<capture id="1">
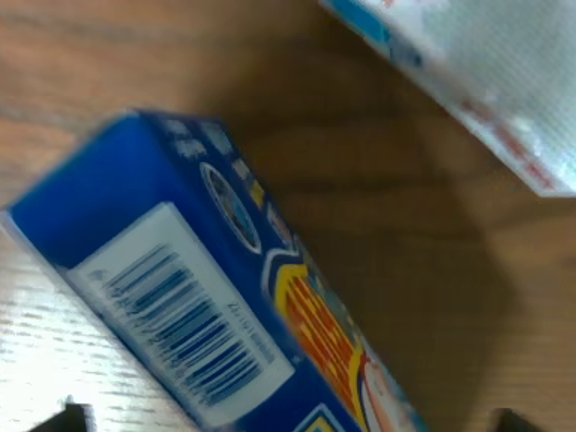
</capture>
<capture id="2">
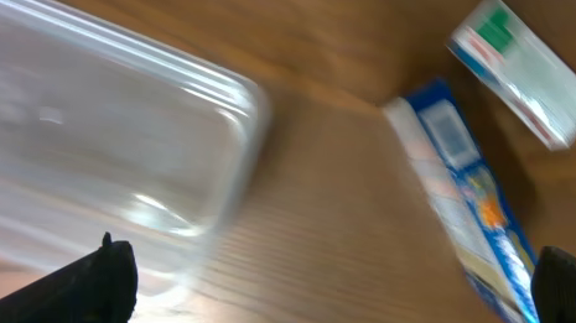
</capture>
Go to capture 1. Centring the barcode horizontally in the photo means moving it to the right.
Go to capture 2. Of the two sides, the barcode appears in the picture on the right.
